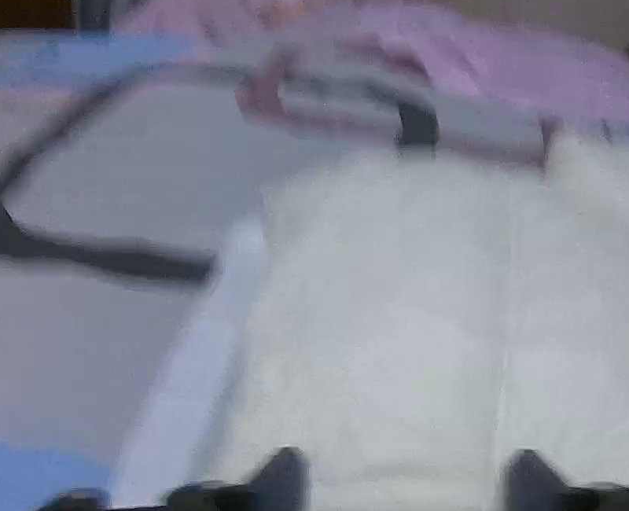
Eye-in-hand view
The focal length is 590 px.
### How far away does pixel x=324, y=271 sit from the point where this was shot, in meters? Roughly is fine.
I'd say 0.21 meters.

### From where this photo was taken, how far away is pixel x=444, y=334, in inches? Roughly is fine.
It's 7 inches away.

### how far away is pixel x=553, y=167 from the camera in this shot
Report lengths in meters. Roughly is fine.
Looks like 0.33 meters.

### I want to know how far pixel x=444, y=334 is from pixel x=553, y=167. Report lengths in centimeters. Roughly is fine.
Close to 19 centimeters.

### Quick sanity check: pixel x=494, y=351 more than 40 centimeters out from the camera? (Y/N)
N

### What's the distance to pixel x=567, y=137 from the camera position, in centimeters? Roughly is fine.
34 centimeters, roughly.

